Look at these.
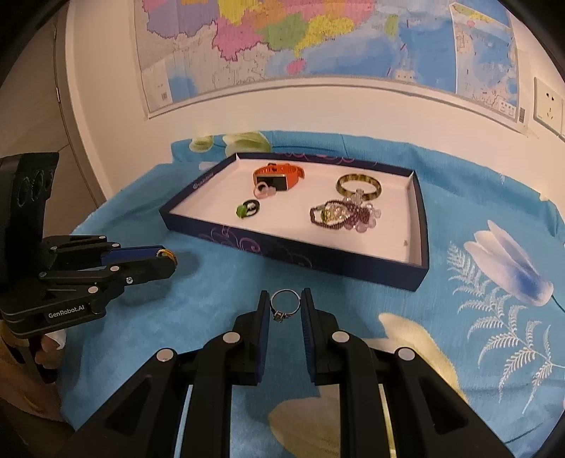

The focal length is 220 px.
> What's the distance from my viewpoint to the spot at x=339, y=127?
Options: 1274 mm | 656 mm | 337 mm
337 mm
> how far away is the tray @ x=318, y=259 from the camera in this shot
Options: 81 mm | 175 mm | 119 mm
175 mm
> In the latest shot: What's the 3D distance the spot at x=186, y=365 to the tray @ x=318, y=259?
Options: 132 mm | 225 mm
132 mm
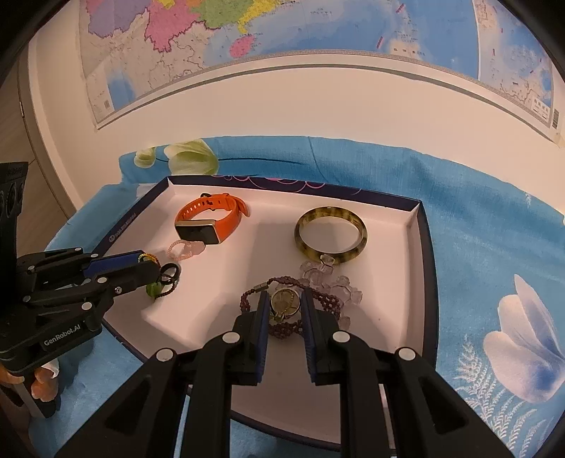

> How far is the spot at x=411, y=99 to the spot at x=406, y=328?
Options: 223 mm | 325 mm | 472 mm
223 mm
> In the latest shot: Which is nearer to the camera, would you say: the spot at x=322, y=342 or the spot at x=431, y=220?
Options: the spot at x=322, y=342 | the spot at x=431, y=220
the spot at x=322, y=342
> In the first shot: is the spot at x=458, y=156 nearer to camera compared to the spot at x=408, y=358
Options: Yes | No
No
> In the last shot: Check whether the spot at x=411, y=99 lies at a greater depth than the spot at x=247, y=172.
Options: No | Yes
No
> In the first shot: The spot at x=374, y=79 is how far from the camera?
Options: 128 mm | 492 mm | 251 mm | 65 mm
251 mm
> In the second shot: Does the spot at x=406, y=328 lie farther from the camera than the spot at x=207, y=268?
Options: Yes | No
No
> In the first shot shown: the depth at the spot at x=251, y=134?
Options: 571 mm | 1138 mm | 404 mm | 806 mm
404 mm
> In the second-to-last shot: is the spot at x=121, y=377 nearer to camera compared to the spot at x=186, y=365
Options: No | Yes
No
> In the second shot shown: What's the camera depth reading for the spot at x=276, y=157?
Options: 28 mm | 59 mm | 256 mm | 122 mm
256 mm
